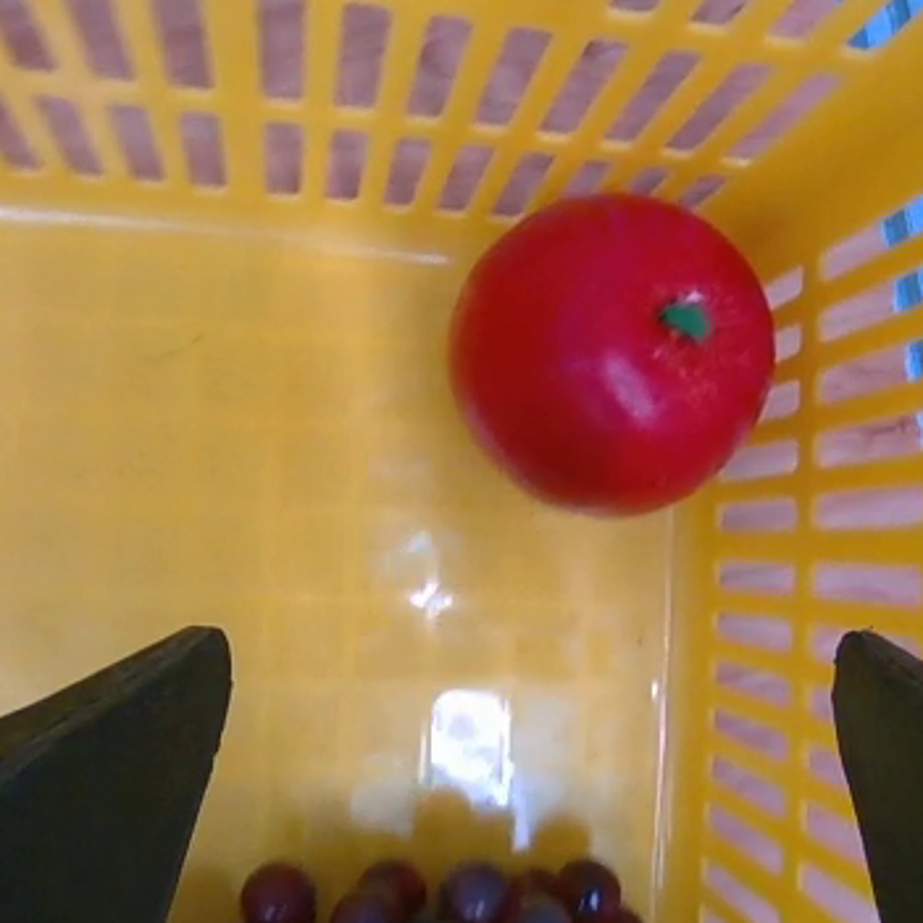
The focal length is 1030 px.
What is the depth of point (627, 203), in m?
0.235
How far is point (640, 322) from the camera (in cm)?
22.6
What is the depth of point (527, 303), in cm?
23.1
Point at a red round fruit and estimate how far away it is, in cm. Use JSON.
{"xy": [611, 356], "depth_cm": 22.6}
